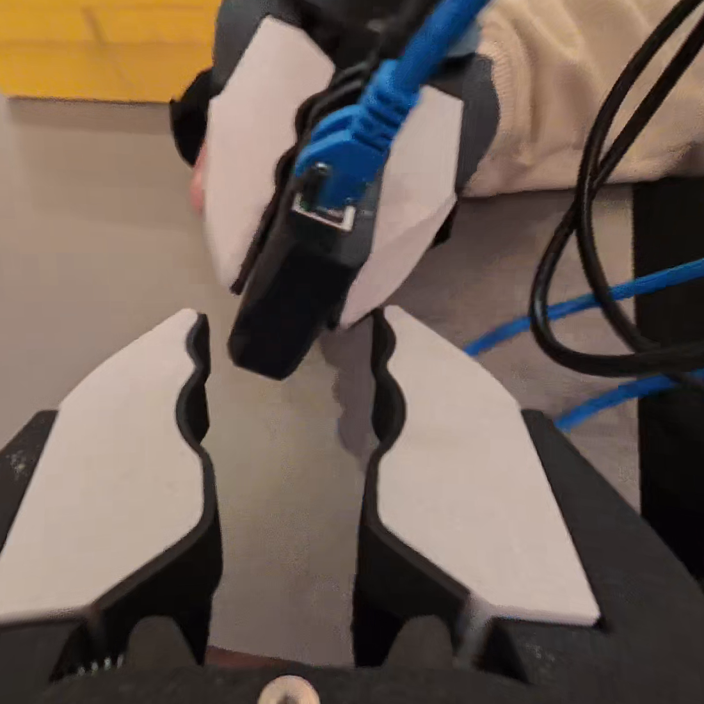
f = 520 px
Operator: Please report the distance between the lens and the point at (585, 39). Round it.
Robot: around 26 centimetres
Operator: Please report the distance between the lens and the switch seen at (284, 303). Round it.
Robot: around 12 centimetres
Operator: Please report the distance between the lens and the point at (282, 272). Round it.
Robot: around 11 centimetres
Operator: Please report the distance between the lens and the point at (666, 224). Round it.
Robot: around 32 centimetres
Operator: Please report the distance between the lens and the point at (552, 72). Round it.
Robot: around 26 centimetres
